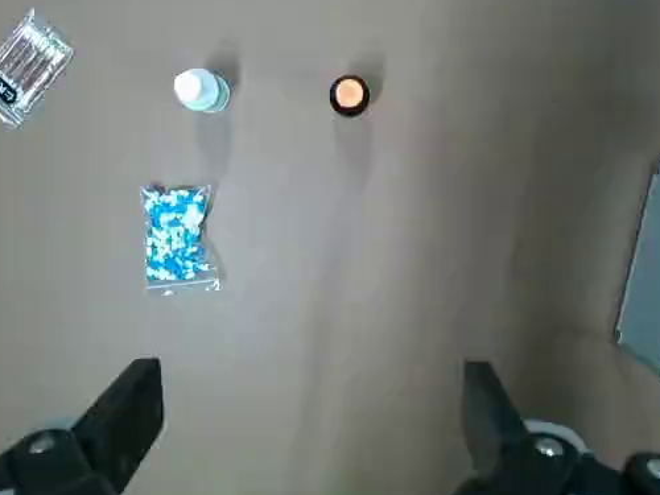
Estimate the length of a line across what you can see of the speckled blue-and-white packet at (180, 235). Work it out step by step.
Physical span ≈ 12.4 cm
Edge pixels: (178, 189), (183, 285)
Apparent span = sqrt((183 - 178)^2 + (285 - 189)^2) = 96 px
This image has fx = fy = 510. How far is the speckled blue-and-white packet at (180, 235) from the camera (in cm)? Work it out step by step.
Depth = focal length * physical span / apparent span = 510 * 12.4 / 96 = 65.9 cm
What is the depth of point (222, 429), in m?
0.685
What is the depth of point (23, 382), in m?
0.680
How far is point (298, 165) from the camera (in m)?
0.642
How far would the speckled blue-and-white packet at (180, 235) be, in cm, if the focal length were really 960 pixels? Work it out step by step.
Depth = focal length * physical span / apparent span = 960 * 12.4 / 96 = 124.0 cm
